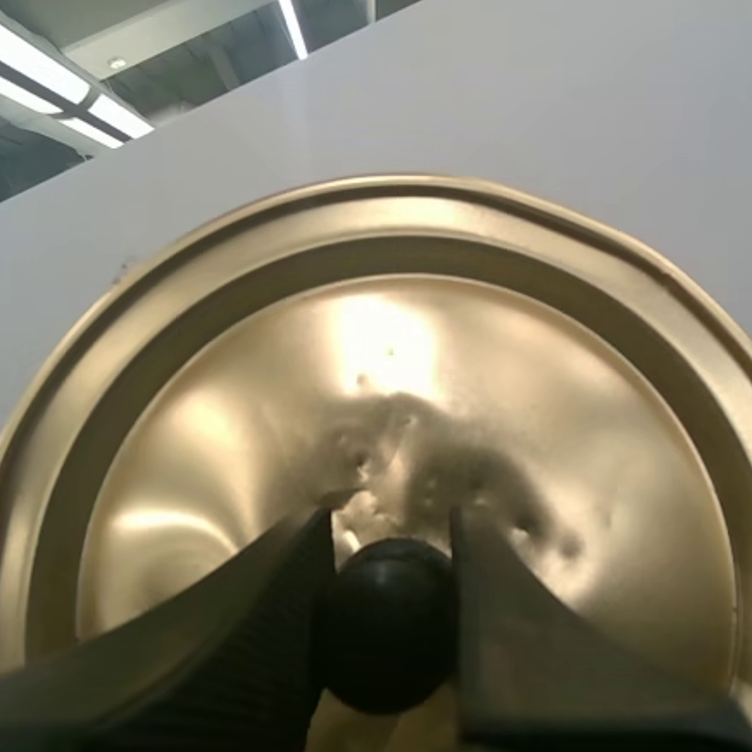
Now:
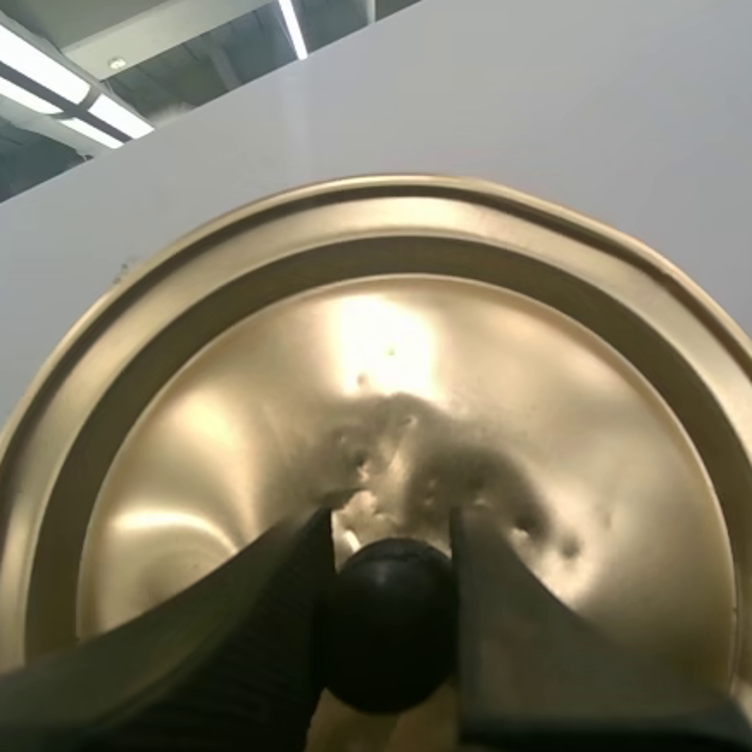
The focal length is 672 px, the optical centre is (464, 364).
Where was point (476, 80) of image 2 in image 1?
[477, 79]
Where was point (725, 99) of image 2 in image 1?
[727, 98]
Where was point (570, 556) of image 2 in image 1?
[570, 555]
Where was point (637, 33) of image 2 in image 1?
[639, 32]
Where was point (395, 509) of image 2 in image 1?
[395, 509]
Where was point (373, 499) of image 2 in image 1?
[373, 499]
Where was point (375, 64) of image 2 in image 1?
[375, 63]
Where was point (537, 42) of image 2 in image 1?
[538, 41]
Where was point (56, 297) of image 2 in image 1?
[54, 297]
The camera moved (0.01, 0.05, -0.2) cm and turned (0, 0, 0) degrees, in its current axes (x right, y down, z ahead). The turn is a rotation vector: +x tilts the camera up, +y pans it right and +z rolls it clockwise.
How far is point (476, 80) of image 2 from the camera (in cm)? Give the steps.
In image 1: (477, 79)
Lens distortion: small
Without the rotation = (477, 79) rotated by (0, 0, 0) degrees = (477, 79)
Parallax in x = 477 - 476 = 1 px, too small to triangulate
Depth by eye ≈ 36.6 cm
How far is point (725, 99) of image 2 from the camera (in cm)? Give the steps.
In image 1: (727, 98)
Lens distortion: small
Without the rotation = (727, 98) rotated by (0, 0, 0) degrees = (727, 98)
Parallax in x = 727 - 725 = 2 px, too small to triangulate
Depth by eye ≈ 36.1 cm
